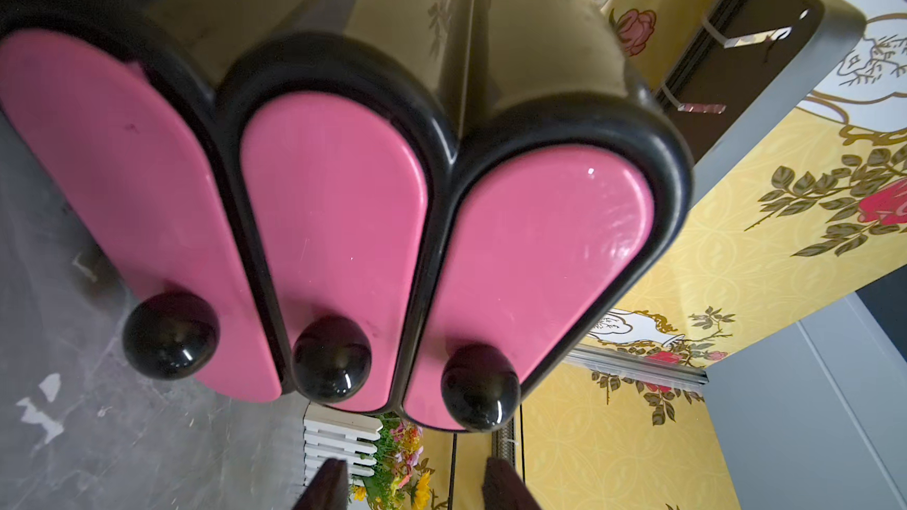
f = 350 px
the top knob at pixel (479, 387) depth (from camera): 13 cm
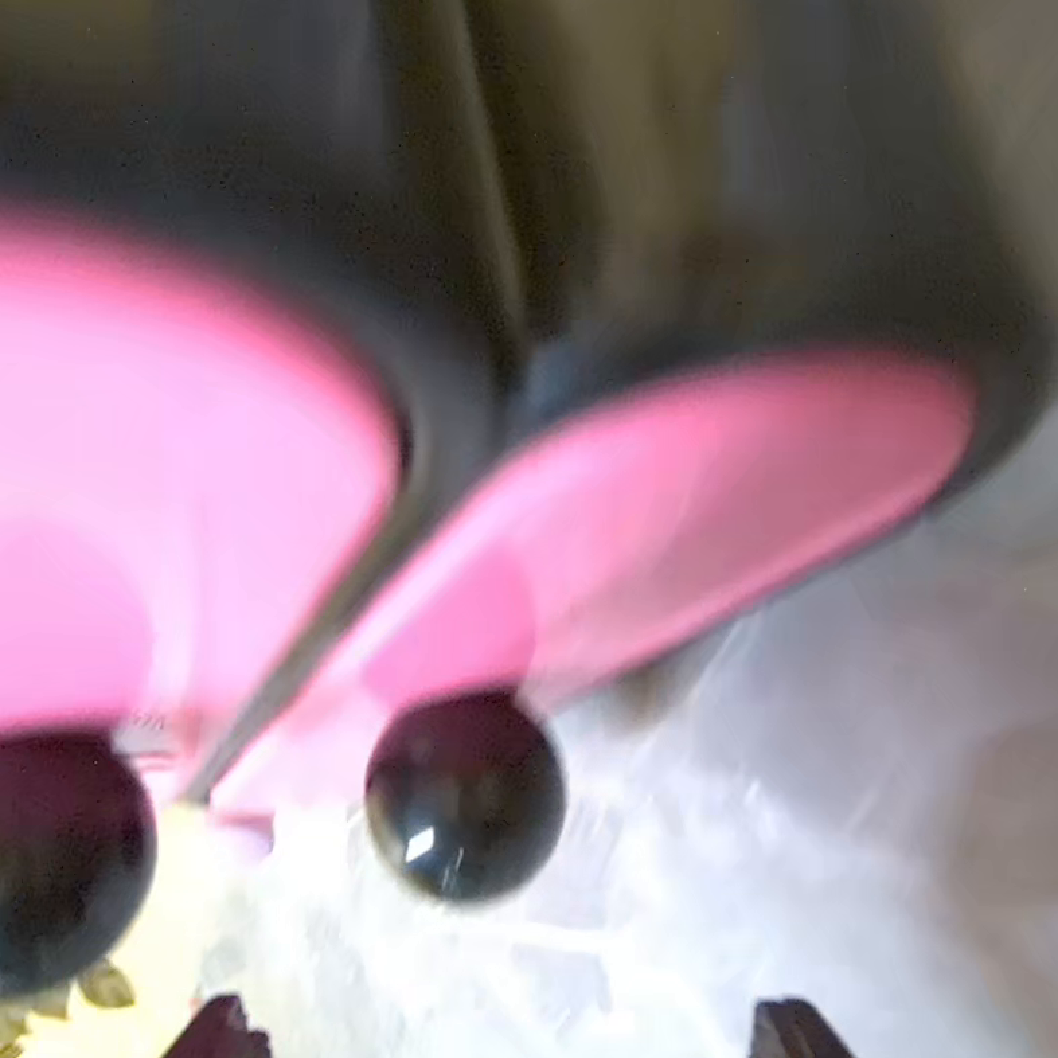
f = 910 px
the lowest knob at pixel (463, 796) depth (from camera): 13 cm
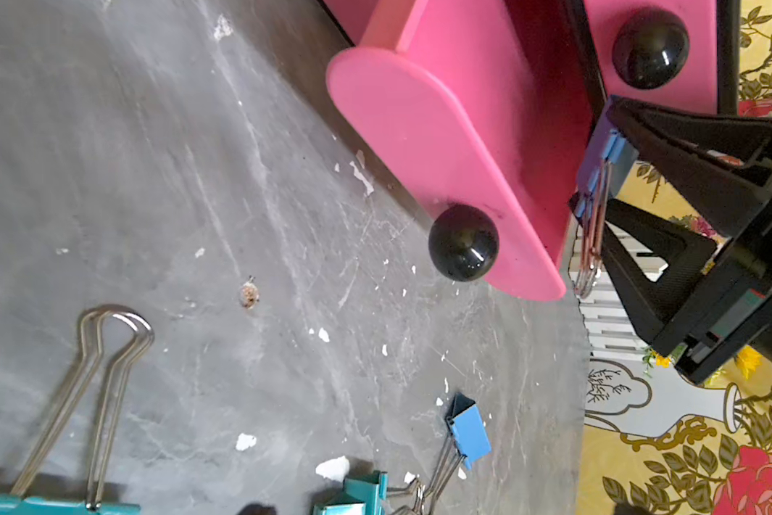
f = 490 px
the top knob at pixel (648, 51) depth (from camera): 20 cm
